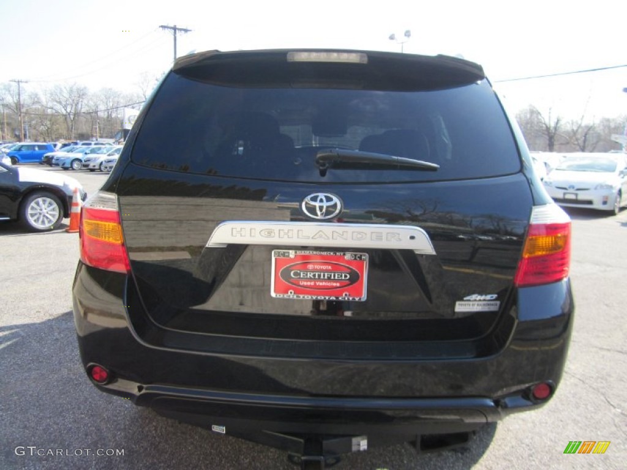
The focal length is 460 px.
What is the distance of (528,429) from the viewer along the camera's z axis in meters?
2.62

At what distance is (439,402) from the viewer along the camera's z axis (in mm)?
1689

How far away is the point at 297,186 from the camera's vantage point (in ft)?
5.74

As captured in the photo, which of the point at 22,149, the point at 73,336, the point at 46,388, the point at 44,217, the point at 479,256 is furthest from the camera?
the point at 22,149

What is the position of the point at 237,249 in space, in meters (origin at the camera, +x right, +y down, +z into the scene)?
(-0.29, 0.06, 1.76)

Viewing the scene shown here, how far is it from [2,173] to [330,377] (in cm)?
885

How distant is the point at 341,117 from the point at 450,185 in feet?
1.80

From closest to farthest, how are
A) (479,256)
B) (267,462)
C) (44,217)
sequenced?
1. (479,256)
2. (267,462)
3. (44,217)

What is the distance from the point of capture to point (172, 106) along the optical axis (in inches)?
78.0

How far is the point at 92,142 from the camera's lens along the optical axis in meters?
51.2

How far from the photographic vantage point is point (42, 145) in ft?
137

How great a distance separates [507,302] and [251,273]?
0.98m

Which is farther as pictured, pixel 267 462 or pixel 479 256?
pixel 267 462

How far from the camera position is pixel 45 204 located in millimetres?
8711

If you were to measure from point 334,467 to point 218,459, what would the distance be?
58 cm

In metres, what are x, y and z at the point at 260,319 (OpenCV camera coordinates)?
(-0.21, 0.33, 1.81)

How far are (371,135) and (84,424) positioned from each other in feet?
7.29

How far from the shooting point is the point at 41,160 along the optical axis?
41.1 meters

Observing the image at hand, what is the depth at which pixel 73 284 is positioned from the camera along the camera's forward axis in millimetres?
2010

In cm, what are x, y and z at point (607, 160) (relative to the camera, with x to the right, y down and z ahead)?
(884, -224, 1388)

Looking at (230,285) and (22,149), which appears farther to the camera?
(22,149)

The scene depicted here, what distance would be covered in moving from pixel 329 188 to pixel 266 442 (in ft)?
3.46

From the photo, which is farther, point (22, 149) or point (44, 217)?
point (22, 149)
